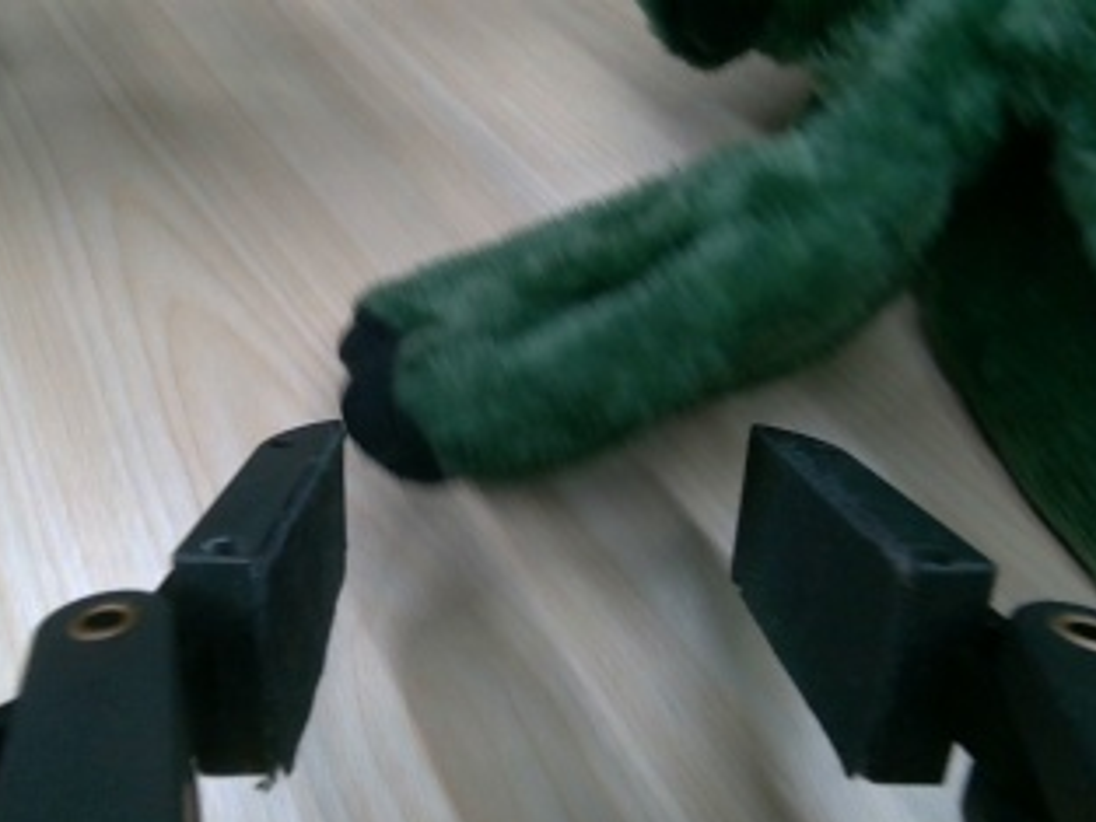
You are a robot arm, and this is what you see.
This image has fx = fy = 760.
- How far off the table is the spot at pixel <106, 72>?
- 0 mm
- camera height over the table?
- 115 mm
